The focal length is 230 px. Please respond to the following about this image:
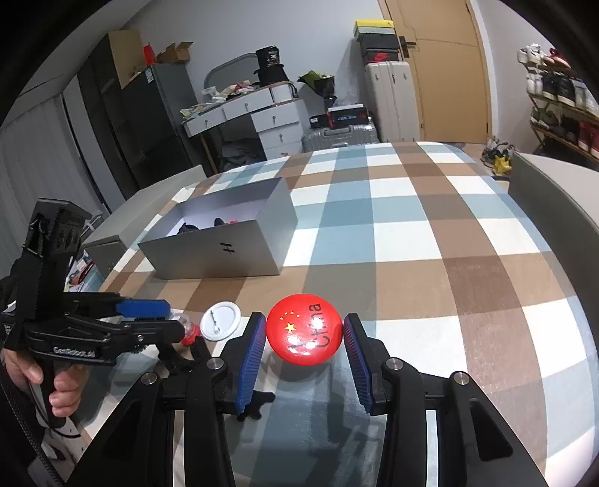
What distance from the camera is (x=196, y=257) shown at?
228mm

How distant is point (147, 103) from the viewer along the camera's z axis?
1.314 metres

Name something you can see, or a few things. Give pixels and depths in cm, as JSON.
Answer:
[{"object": "checked cloth", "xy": [431, 240], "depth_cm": 20.7}, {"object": "red badge", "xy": [303, 334], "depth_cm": 11.7}]

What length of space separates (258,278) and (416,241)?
163 millimetres

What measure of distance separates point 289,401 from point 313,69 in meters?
2.163

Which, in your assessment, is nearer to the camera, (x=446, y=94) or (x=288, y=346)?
(x=288, y=346)

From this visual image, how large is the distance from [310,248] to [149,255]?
20.4 centimetres

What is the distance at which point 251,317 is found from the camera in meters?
0.113

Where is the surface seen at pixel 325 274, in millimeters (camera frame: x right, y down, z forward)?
(18, 13, 210)

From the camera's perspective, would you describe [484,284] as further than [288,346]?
Yes

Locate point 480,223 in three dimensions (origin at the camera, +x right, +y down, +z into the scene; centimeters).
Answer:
(19.7, -4.1, 20.5)

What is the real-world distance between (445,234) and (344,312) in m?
0.138

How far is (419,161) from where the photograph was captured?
0.361 metres

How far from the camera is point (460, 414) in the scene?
0.153 feet

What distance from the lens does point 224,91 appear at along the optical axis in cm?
139.5

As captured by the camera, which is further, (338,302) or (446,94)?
(446,94)

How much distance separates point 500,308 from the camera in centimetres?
13.0

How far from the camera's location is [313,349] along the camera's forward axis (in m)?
0.113
